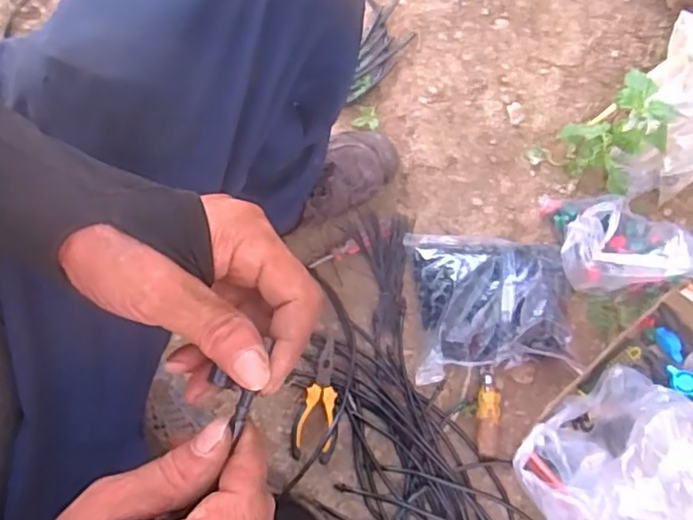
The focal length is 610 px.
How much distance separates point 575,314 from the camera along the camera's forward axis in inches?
32.08

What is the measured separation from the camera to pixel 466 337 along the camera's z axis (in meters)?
0.75

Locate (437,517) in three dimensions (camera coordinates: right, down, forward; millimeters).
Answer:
(107, 303, 717)

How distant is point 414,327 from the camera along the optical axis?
0.81m

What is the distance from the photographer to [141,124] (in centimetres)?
35.7

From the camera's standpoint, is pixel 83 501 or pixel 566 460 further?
pixel 566 460

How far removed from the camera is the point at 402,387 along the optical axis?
2.536ft

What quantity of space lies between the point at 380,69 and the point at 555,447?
553 mm

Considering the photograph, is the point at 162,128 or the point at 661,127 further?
the point at 661,127

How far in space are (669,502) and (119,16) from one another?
1.899 feet

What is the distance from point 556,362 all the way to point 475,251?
0.18m

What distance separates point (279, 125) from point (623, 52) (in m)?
0.64

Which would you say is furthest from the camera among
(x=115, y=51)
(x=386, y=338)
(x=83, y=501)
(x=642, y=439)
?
(x=386, y=338)

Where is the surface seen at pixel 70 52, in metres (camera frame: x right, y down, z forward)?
(-0.156, -0.117, 0.344)

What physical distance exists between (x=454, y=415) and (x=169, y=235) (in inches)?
23.98

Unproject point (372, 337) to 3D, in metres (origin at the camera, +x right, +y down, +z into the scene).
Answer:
(0.034, 0.101, 0.796)

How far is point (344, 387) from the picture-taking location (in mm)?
776

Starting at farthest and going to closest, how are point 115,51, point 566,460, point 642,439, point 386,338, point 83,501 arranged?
point 386,338
point 566,460
point 642,439
point 115,51
point 83,501

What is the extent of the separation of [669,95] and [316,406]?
1.963ft

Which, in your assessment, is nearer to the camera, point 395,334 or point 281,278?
point 281,278

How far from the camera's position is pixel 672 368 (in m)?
0.73

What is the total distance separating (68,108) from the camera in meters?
0.35

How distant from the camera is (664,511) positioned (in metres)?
0.55
